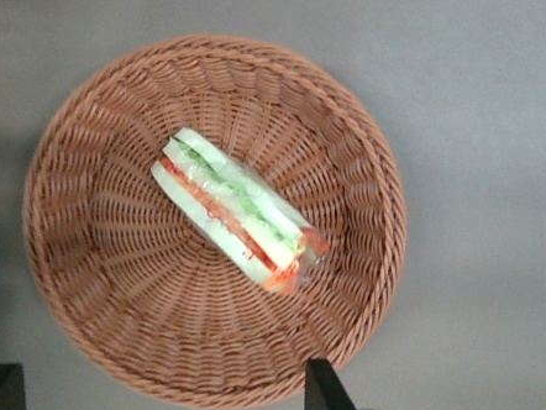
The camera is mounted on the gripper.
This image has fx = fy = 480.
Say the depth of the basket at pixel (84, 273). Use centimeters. I'd estimate 41.3 cm.
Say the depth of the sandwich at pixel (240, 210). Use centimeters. I'd estimate 31.0 cm.
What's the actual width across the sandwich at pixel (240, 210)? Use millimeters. Probably around 53 mm.
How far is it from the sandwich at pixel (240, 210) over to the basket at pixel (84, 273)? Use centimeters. Looks like 17.7 cm.
